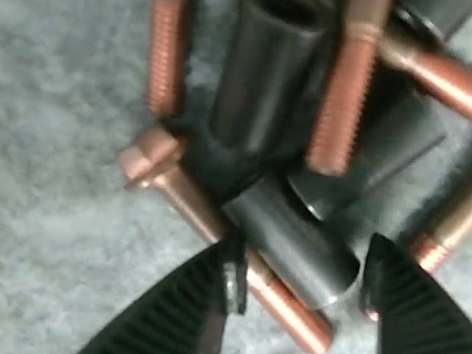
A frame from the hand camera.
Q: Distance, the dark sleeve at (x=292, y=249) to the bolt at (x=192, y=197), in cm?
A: 2.6 centimetres
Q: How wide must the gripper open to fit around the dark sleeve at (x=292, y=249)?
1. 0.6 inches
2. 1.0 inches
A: 1
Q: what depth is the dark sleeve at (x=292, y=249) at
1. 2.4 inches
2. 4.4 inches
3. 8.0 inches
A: 2
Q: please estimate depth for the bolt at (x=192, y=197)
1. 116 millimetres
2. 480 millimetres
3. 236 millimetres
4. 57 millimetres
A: 1
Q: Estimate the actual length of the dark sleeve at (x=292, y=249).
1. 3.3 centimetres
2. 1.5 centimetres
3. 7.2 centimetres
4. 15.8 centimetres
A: 1
